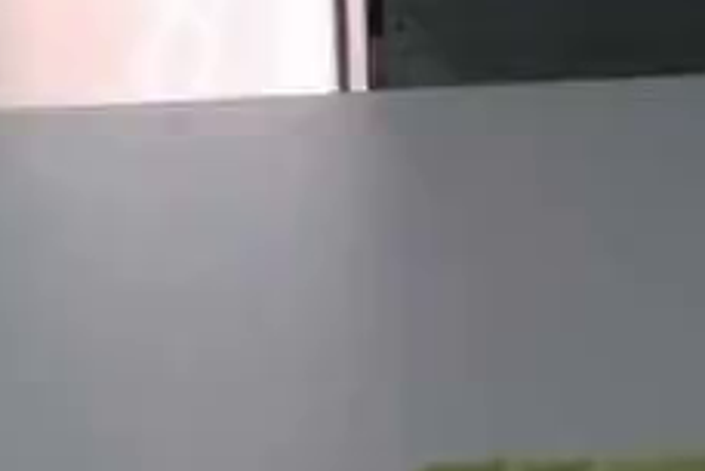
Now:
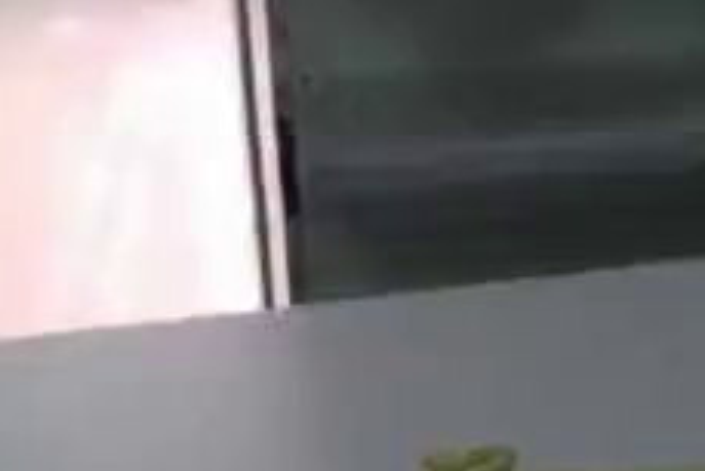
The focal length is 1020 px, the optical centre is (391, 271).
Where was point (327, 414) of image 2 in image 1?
[414, 209]
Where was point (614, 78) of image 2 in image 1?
out of view
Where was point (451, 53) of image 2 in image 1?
out of view
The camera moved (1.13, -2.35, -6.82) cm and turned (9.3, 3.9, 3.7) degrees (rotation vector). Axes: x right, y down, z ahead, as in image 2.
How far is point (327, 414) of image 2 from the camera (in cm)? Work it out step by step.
Same point in image 1: (414, 209)
Lens distortion: small
Corrected for the turn = (414, 209) rotated by (-9.3, -3.9, -3.7) degrees = (346, 376)
Parallax in y = 376 - 414 = -38 px
Pixels from centre = 376 - 271 = 105 px
Depth = (focal length · move down - pixels from centre · move ahead) / parallax = (1020 · (-2.35) - 105 · (-6.82)) / (-38) = (-2397 - (-716.1)) / (-38) = -1680.9 / (-38) = 44.2 cm
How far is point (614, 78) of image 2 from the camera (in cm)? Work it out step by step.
Same point in image 1: out of view, so can't triangulate
Depth ≈ 138.2 cm
